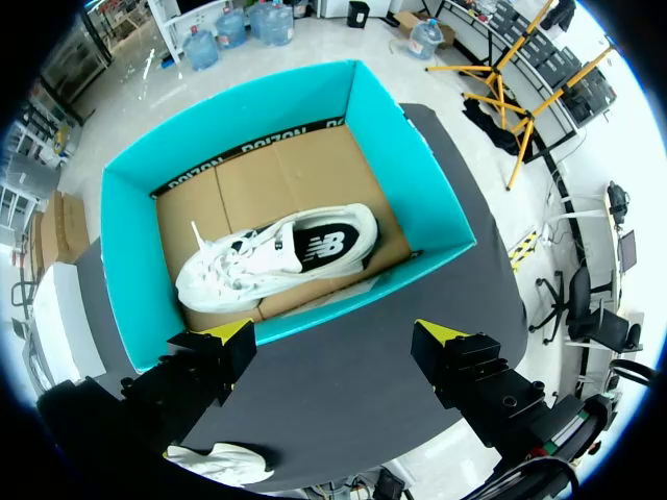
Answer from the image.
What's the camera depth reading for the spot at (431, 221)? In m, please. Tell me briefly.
0.258 m.
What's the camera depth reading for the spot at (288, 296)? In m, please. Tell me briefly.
0.316 m.
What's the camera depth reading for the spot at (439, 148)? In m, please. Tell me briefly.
0.394 m.
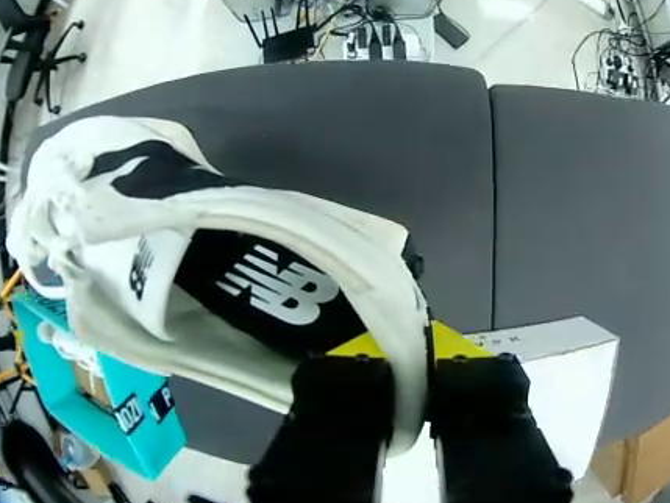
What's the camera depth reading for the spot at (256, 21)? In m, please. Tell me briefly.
1.000 m.
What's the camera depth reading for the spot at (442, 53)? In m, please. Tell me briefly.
1.052 m.
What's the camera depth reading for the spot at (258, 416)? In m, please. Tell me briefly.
0.524 m.
